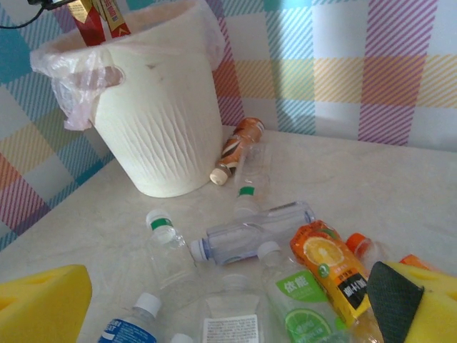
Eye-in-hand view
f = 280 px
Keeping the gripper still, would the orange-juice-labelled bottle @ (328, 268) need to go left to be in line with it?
yep

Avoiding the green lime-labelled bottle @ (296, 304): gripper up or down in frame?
up

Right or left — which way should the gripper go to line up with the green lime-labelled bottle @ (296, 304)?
right

